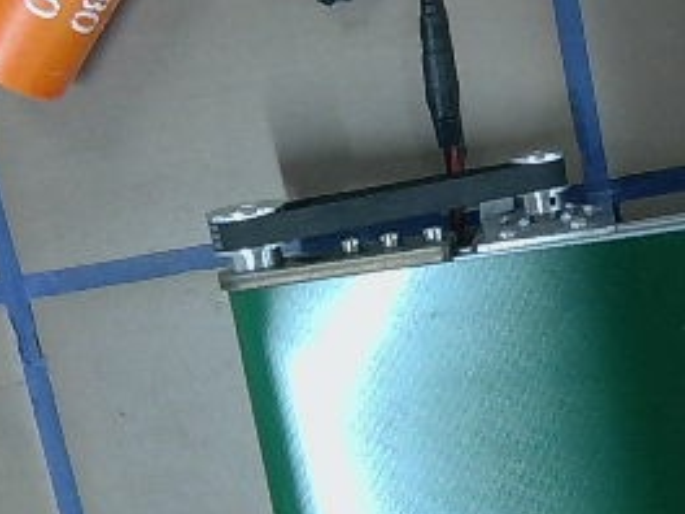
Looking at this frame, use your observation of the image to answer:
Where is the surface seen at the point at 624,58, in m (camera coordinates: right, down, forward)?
(0.107, -0.076, 0.449)

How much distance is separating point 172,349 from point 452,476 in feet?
0.472

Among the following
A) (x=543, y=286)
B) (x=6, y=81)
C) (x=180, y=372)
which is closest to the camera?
(x=543, y=286)

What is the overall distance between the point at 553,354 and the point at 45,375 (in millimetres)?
225

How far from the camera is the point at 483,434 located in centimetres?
41.3

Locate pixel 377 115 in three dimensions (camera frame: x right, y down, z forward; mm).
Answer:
(14, -55, 471)

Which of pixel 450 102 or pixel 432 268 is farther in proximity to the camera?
pixel 450 102

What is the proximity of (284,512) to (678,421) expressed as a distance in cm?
14.3

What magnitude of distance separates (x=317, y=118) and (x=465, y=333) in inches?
4.60

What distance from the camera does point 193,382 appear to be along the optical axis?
1.668 feet

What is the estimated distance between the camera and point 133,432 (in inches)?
20.38

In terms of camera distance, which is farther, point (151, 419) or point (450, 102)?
point (151, 419)

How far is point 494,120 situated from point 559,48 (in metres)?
0.037

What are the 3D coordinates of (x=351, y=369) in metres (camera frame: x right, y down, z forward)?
(0.003, 0.039, 0.418)

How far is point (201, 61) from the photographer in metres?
0.480

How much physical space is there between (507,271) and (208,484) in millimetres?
183

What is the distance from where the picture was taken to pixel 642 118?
452 millimetres

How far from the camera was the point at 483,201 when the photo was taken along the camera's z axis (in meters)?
0.421

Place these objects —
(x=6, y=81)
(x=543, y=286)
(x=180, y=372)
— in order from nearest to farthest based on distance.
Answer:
(x=543, y=286)
(x=6, y=81)
(x=180, y=372)

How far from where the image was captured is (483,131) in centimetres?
46.4

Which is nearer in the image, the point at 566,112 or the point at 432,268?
the point at 432,268

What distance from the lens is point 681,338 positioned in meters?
0.393

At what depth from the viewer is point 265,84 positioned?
1.566 ft
